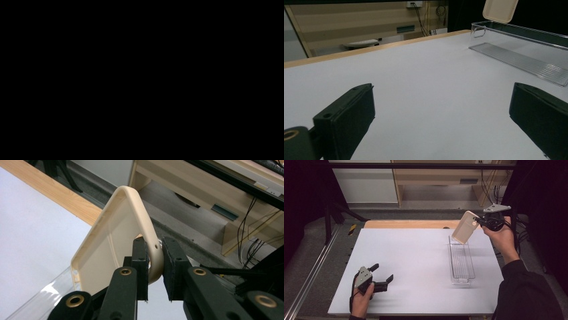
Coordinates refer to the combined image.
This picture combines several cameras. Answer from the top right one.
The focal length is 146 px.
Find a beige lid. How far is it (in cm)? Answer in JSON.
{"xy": [500, 10], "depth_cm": 41.0}
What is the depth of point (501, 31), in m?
0.43
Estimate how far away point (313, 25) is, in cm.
111.3
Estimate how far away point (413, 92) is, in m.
0.26
